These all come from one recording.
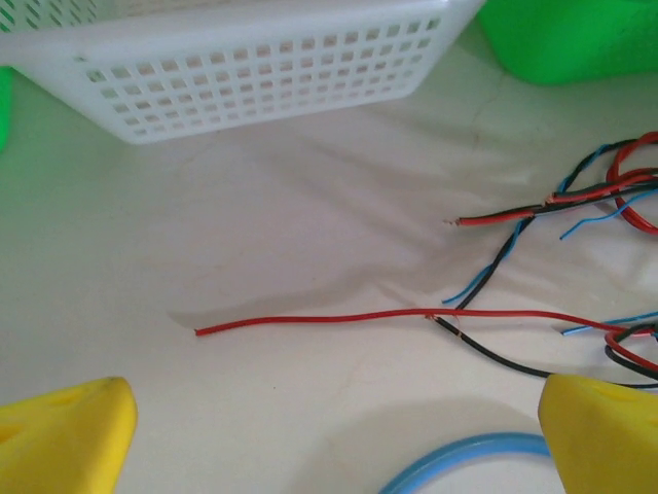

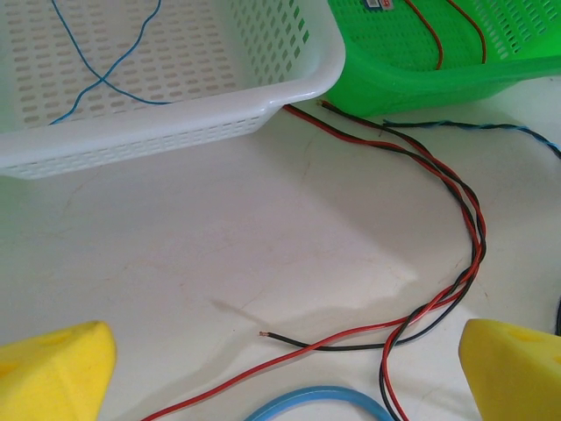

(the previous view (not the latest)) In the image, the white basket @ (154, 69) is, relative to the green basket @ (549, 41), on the left.
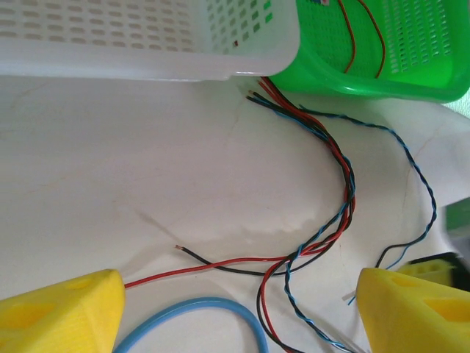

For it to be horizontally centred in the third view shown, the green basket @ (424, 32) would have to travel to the left.
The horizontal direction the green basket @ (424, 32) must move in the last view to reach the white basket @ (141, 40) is left.
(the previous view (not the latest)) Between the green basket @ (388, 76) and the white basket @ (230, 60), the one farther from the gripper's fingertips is the white basket.
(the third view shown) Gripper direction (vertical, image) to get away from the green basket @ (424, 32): down.
